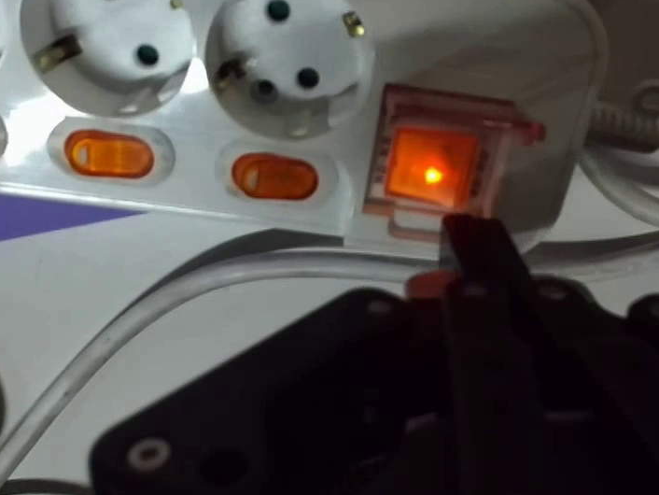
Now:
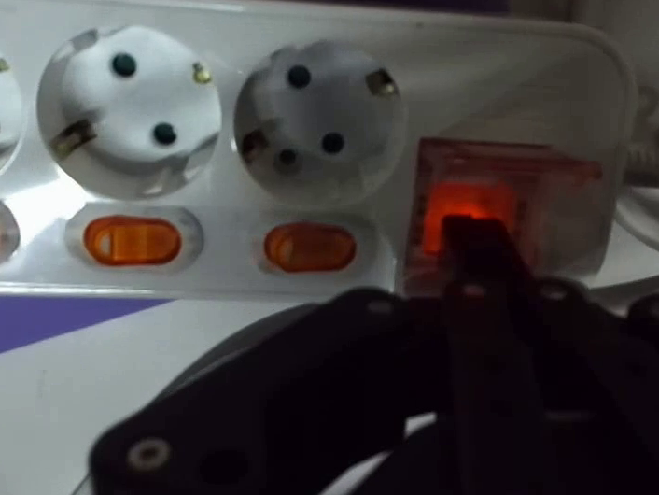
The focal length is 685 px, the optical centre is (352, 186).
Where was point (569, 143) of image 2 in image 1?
[533, 102]
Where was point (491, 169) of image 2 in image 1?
[452, 120]
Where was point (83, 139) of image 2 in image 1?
[68, 54]
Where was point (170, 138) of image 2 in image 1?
[152, 59]
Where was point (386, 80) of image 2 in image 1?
[358, 22]
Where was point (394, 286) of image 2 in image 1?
[352, 218]
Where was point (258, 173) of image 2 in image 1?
[229, 101]
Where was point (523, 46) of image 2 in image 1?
[494, 1]
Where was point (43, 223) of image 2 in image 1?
[27, 130]
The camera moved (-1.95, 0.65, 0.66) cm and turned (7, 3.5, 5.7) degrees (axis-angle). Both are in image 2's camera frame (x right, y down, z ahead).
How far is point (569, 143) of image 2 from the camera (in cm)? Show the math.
Same point in image 1: (533, 102)
Lens distortion: small
Without the rotation = (533, 102) rotated by (-7, -3.5, -5.7) degrees = (483, 171)
Parallax in x = 483 - 569 = -86 px
Pixels from centre = 483 - 352 = 131 px
Depth = (focal length * move right - pixels from centre * move ahead) / parallax = (685 * (-1.95) - 131 * 0.66) / (-86) = (-1335.75 - 86.46) / (-86) = -1422.21 / (-86) = 16.5 cm
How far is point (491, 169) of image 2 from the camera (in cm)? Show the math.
Same point in image 1: (452, 120)
Lens distortion: small
Without the rotation = (452, 120) rotated by (-7, -3.5, -5.7) degrees = (406, 197)
Parallax in x = 406 - 491 = -85 px
Pixels from centre = 406 - 352 = 54 px
Depth = (focal length * move right - pixels from centre * move ahead) / parallax = (685 * (-1.95) - 54 * 0.66) / (-85) = (-1335.75 - 35.64) / (-85) = -1371.39 / (-85) = 16.1 cm
